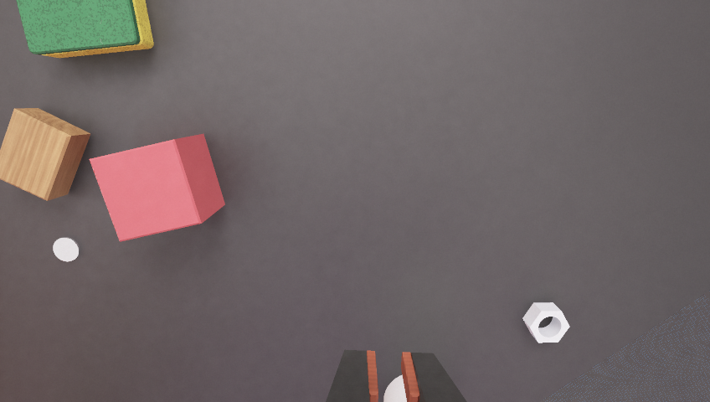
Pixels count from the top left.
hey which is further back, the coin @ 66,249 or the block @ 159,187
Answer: The coin
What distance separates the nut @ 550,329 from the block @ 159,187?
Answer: ~11.5 in
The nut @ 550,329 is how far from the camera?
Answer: ~12.5 in
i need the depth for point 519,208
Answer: ~11.9 in
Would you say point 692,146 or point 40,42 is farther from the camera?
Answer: Point 692,146
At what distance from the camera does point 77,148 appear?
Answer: ~10.9 in
